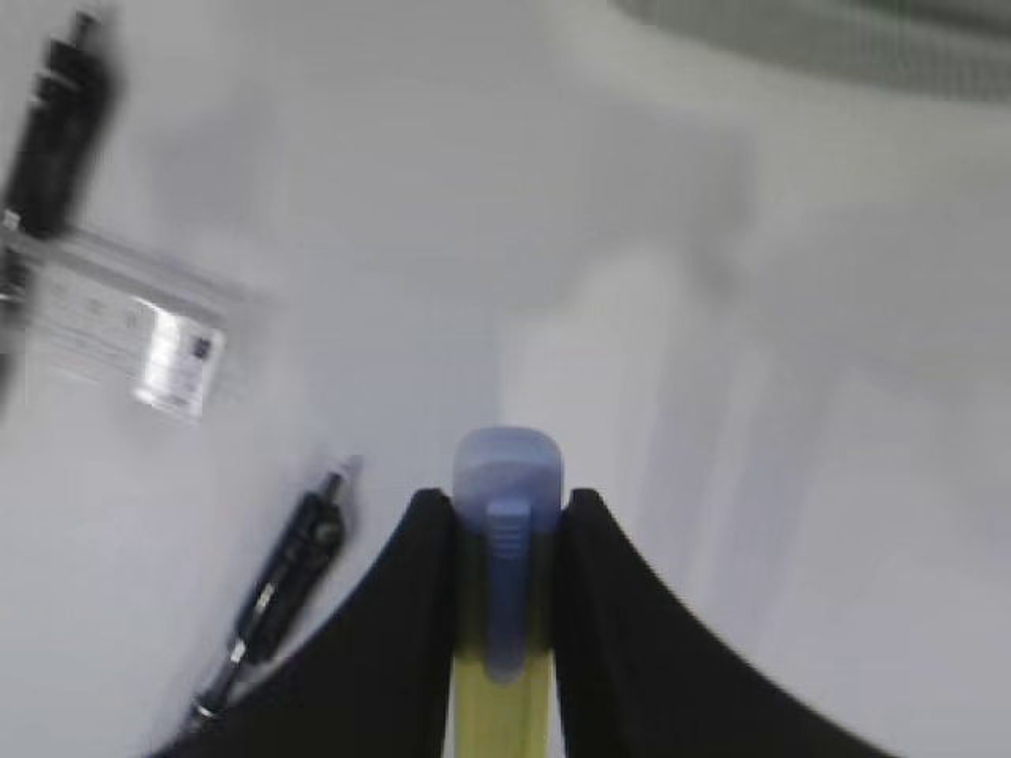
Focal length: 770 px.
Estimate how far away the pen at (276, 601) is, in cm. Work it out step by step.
Physical span ~ 1.5 cm
Edges: (252, 588), (300, 614)
Span in pixels = sqrt((300 - 252)**2 + (614 - 588)**2) = 55 px
Depth = focal length * physical span / span in pixels = 770 * 1.5 / 55 = 21.0 cm
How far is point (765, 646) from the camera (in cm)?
22.5
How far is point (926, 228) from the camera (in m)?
0.208
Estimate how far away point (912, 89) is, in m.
0.203
